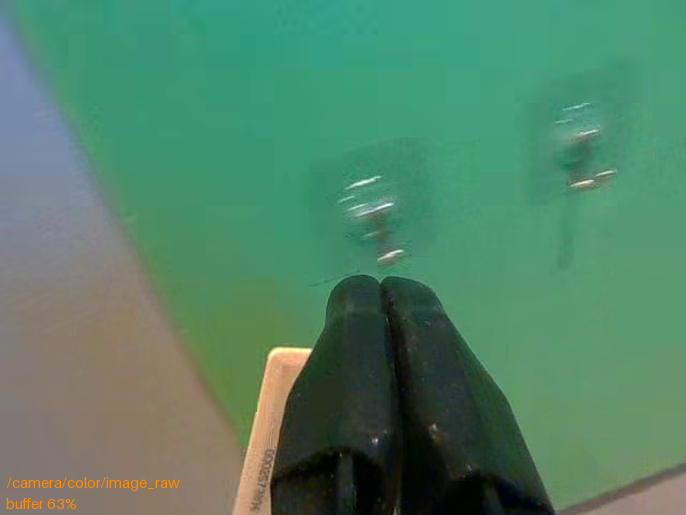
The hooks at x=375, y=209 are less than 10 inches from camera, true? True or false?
true
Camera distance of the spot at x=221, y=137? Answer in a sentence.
Its depth is about 6.5 inches.
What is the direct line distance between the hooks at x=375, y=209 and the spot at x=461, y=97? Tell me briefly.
Straight line: 2.3 inches.
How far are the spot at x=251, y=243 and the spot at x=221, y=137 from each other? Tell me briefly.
About 1.8 inches.
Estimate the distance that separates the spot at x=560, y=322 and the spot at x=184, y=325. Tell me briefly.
8.2 inches
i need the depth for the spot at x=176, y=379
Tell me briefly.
Close to 8.4 inches.
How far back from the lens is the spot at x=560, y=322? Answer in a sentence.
Its depth is about 10.0 inches.
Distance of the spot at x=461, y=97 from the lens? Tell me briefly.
7.1 inches, roughly.
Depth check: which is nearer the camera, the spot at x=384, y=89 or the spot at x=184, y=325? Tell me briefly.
Going with the spot at x=384, y=89.
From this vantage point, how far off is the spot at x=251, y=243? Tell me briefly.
Roughly 7.4 inches from the viewpoint.
